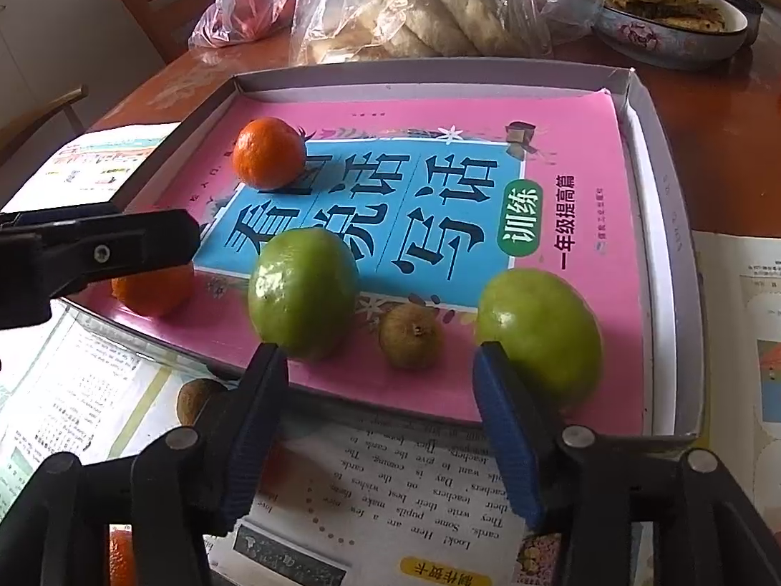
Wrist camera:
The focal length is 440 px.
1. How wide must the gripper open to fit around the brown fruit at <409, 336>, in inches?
about 0.9 in
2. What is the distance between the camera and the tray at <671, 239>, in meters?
about 0.157 m
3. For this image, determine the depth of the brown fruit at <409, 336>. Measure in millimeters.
about 150 mm
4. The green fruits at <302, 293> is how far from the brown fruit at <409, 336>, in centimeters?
about 4.0 cm
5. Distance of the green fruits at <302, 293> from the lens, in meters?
about 0.152 m
